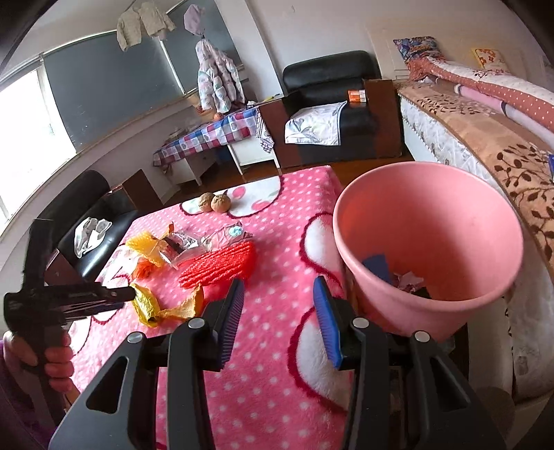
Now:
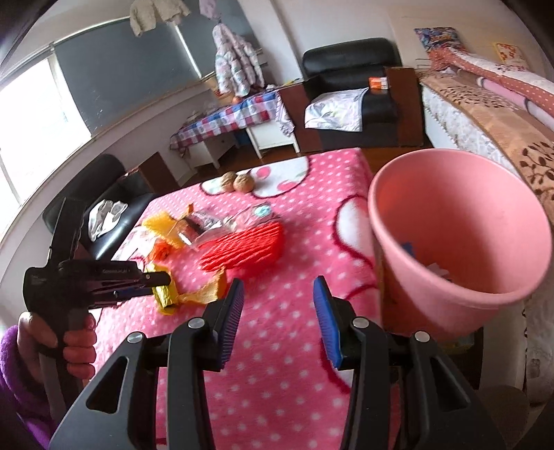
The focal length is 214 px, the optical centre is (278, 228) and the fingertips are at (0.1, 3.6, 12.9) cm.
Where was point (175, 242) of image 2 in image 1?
[156, 261]
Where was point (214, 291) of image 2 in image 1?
[192, 306]
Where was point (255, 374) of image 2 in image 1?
[230, 381]
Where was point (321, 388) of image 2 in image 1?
[289, 392]
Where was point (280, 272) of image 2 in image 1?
[252, 288]
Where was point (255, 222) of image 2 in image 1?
[229, 241]
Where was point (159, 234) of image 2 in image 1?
[141, 253]
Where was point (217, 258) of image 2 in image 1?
[195, 275]
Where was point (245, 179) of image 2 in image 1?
[221, 199]
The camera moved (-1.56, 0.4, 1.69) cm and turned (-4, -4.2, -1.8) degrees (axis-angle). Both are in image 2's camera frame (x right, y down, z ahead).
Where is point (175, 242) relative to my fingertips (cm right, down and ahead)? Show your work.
Same point in image 1: (156, 261)
Lens distortion: too large to triangulate
Depth by eye ≈ 28.6 cm
Right of the camera ≈ -15.1 cm
Down from the camera ≈ 2.0 cm
Offset = (right, down, depth) - fingertips = (-15.1, 2.0, 28.6) - (0.1, 3.6, 12.9) = (-15.2, -1.6, 15.7) cm
Would the fingertips close on that exact spot? no
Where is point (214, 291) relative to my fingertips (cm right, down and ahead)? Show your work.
Same point in image 1: (192, 306)
Lens distortion: too large to triangulate
Depth by eye ≈ 21.6 cm
Right of the camera ≈ -6.8 cm
Down from the camera ≈ 6.8 cm
Offset = (right, down, depth) - fingertips = (-6.8, 6.8, 21.6) - (0.1, 3.6, 12.9) = (-6.9, 3.2, 8.7) cm
Would the fingertips close on that exact spot? no
